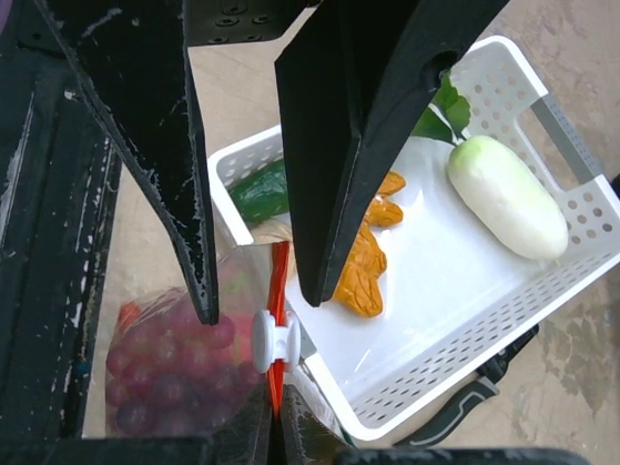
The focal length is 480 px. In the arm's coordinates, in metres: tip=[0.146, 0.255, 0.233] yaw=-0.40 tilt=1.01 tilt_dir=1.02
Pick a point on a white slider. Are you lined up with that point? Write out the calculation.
White slider: pixel (276, 340)
Going straight down, the gripper lands at: (224, 393)
Error right in the image ≈ -0.006 m (measured in the arm's xy plane; from this camera angle, the point appears right of the landing spot)
Error up in the image ≈ 0.012 m
Image right, in the arm's axes = (cos(yaw), sin(yaw)) = (cos(-0.40), sin(-0.40)) = (0.921, -0.389)
Image up, in the arm's axes = (-sin(yaw), cos(yaw)) = (0.389, 0.921)
Move = error right × image right + error up × image up = -0.006 × (0.921, -0.389) + 0.012 × (0.389, 0.921) = (-0.001, 0.013) m
Target = tip + move = (0.146, 0.255) + (-0.001, 0.013) = (0.145, 0.268) m
Length of the move = √((-0.001)² + 0.013²) = 0.013 m
Lined up (within 0.02 m)? 0.013 < 0.02, so yes
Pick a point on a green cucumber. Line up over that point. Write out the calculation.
Green cucumber: pixel (260, 192)
Going straight down, the gripper lands at: (224, 393)
Error right in the image ≈ 0.033 m
Error up in the image ≈ 0.146 m
Image right, in the arm's axes = (cos(yaw), sin(yaw)) = (cos(-0.40), sin(-0.40)) = (0.921, -0.389)
Image up, in the arm's axes = (-sin(yaw), cos(yaw)) = (0.389, 0.921)
Move = error right × image right + error up × image up = 0.033 × (0.921, -0.389) + 0.146 × (0.389, 0.921) = (0.087, 0.122) m
Target = tip + move = (0.146, 0.255) + (0.087, 0.122) = (0.233, 0.377) m
Length of the move = √(0.087² + 0.122²) = 0.150 m
Lined up already (within 0.02 m)? 0.150 ≥ 0.02, so no
